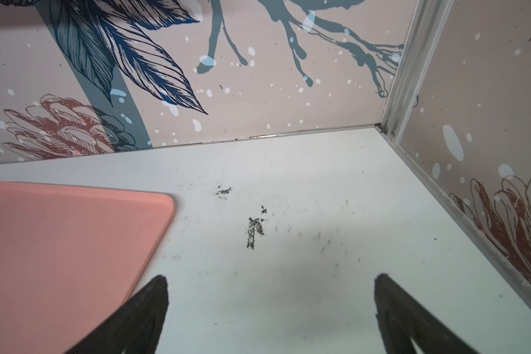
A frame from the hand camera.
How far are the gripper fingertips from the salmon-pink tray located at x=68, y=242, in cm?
34.8 cm.
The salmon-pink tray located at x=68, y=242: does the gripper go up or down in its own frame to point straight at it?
Down.
